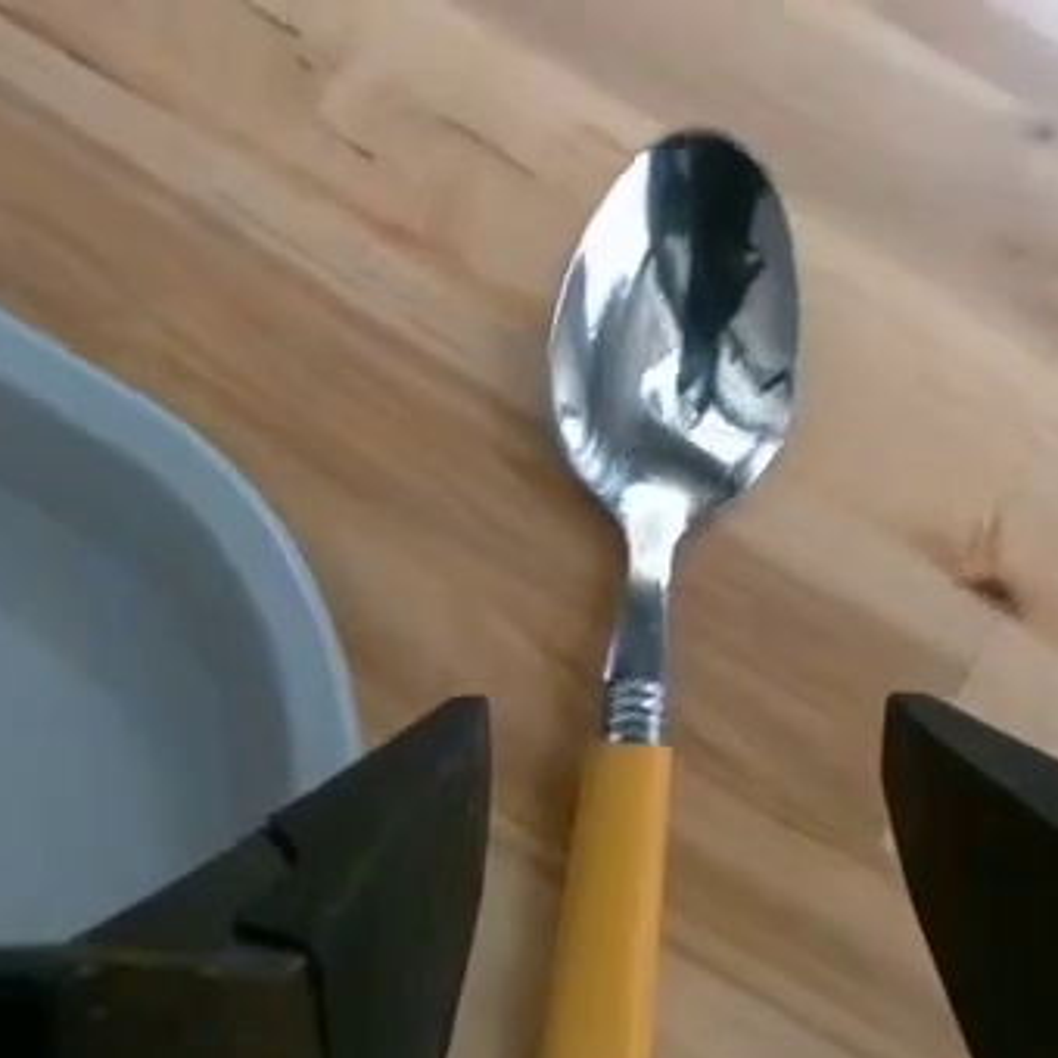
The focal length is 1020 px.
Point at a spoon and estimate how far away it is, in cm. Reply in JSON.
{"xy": [679, 297], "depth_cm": 16.5}
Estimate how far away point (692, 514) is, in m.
0.167
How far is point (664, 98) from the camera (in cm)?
18.5
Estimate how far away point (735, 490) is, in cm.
16.8
